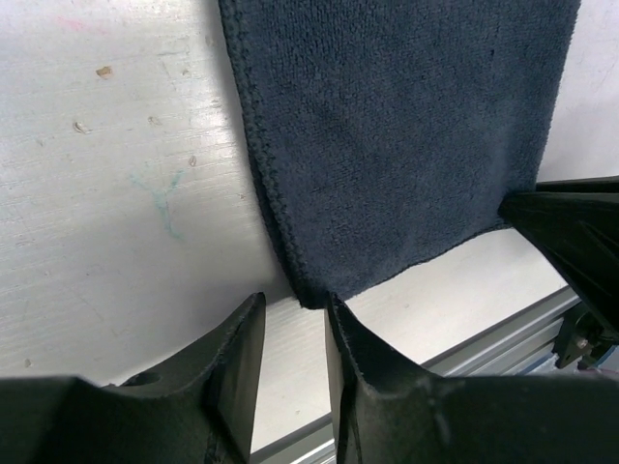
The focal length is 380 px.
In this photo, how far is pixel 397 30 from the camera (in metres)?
0.12

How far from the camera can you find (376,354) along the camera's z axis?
0.09m

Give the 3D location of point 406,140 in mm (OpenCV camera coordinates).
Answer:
(35, -36, 143)

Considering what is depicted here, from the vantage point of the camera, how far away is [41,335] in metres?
0.12

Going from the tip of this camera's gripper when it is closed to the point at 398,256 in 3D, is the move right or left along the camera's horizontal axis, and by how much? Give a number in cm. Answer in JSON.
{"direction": "right", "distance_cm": 4.6}

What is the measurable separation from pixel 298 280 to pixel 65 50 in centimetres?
10.0

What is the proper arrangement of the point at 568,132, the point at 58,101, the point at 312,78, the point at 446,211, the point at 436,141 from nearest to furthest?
the point at 58,101 → the point at 312,78 → the point at 436,141 → the point at 446,211 → the point at 568,132

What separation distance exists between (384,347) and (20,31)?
0.11 m

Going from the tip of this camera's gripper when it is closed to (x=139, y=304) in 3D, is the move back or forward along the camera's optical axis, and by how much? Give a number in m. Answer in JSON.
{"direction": "back", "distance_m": 0.022}

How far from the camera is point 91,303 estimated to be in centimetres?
11.8

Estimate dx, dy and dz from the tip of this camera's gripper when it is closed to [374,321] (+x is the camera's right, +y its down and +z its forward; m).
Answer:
(0.039, 0.020, 0.046)

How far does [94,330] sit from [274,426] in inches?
4.37

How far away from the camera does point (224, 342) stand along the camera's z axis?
0.09 m

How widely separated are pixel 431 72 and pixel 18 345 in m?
0.16

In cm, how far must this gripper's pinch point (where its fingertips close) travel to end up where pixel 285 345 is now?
3.4

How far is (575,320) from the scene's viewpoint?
317 millimetres

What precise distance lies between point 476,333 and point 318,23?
0.23 metres

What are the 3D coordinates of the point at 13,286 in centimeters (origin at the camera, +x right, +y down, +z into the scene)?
(-8.6, 1.5, 10.5)

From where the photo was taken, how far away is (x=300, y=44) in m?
0.11

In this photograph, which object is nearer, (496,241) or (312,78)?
(312,78)

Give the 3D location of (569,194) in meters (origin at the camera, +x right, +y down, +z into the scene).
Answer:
(0.115, -0.018, 0.169)

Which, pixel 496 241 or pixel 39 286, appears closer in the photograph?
pixel 39 286

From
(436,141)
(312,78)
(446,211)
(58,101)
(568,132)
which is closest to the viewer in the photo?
(58,101)

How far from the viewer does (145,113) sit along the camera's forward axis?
0.10 m

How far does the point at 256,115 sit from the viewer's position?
0.11 meters

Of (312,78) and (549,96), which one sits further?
(549,96)

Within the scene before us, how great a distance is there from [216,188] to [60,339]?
6.9cm
